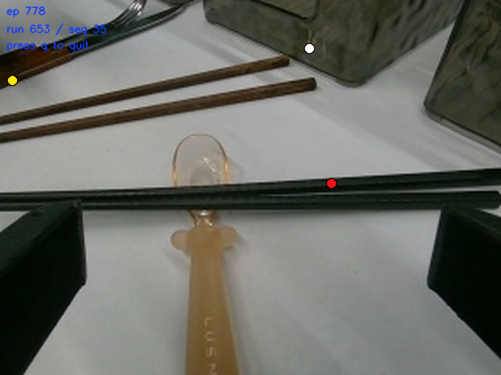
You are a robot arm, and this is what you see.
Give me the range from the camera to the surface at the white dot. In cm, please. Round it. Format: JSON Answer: {"value_cm": 24}
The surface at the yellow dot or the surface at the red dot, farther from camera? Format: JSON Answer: {"value": "surface at the yellow dot"}
